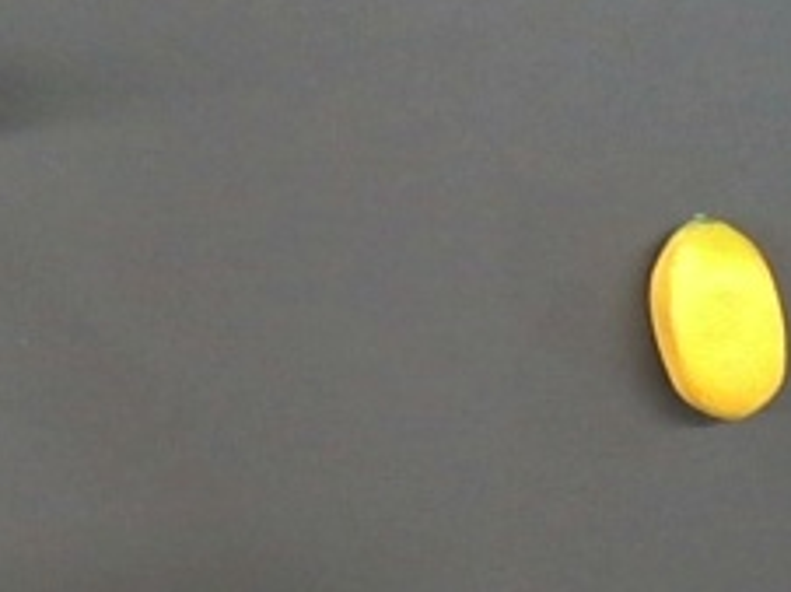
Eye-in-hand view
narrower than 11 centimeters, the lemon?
Yep.
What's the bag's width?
No bag visible.
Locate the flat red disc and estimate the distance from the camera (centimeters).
No flat red disc in view.
